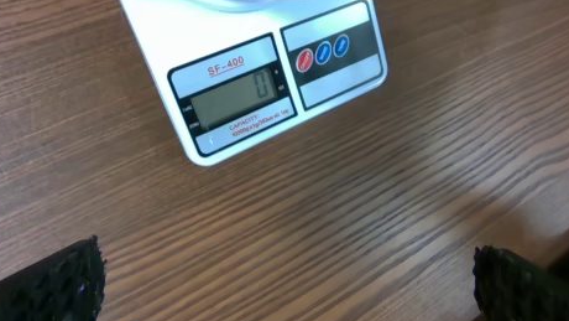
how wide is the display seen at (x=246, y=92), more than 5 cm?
nope
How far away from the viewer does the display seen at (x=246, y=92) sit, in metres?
The display seen at (x=246, y=92) sits about 0.243 m away.
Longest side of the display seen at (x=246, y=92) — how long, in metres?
Somewhere around 0.050 m.
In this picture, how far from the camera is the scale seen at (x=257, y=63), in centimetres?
It's roughly 24.3 cm from the lens.
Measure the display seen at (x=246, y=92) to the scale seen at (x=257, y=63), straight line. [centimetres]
I get 1.8 cm.
